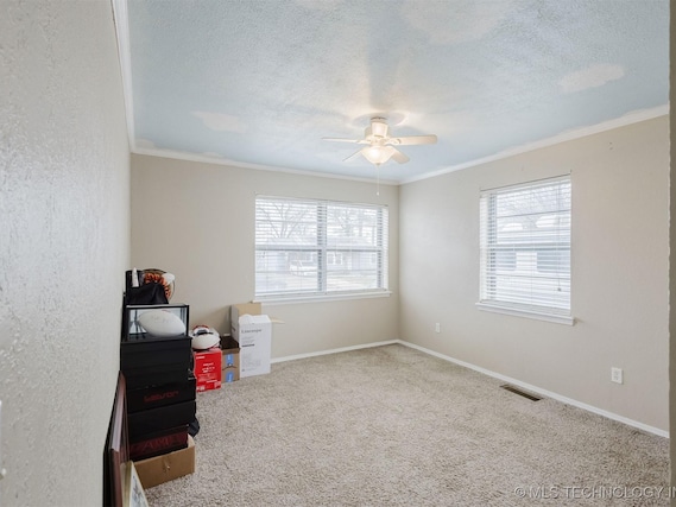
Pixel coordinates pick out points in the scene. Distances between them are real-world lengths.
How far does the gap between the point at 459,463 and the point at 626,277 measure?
2.00 m

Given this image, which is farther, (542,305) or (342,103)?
(542,305)

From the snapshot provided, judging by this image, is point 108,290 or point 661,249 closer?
point 108,290

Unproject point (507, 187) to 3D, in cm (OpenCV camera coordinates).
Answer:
(179, -70, 391)

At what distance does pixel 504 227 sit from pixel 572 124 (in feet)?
4.10

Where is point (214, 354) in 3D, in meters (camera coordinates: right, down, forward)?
(-1.20, 0.98, 3.73)

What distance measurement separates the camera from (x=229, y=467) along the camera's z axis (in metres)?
2.42

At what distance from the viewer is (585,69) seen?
213 centimetres

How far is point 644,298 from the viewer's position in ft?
9.33

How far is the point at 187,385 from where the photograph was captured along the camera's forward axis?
2.33 meters

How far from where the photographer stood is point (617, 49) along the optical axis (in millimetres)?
1907

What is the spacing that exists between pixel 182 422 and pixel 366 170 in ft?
11.3

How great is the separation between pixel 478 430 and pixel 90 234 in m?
2.88

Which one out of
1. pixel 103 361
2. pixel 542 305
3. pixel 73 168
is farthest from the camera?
pixel 542 305

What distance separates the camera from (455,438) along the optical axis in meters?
2.73

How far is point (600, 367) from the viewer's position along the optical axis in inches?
123

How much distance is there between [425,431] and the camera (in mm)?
2842

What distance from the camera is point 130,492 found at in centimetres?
169

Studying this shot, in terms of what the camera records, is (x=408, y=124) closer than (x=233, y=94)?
No

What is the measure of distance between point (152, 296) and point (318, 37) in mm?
2051

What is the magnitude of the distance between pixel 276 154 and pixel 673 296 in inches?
150

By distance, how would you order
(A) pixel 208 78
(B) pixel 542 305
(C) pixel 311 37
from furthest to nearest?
(B) pixel 542 305
(A) pixel 208 78
(C) pixel 311 37

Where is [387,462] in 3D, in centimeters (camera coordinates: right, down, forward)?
(33, 136, 244)
